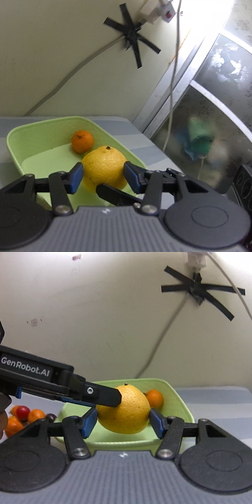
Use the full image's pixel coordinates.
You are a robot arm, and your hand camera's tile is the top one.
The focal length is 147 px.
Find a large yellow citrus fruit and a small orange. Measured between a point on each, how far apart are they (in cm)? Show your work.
Large yellow citrus fruit: at (104, 165), depth ~ 14.6 cm
Small orange: at (82, 141), depth ~ 24.7 cm
Gap in the image plane ~ 4.2 cm
Depth gap = 24.7 - 14.6 = 10.1 cm
Total distance = sqrt(gap in the image plane**2 + depth gap**2) = sqrt(4.2**2 + 10.1**2) = 10.9 cm
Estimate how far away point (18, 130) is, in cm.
17.4
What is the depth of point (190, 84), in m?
0.474
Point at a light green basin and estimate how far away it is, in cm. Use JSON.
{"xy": [14, 142], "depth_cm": 16.6}
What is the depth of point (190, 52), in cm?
43.1
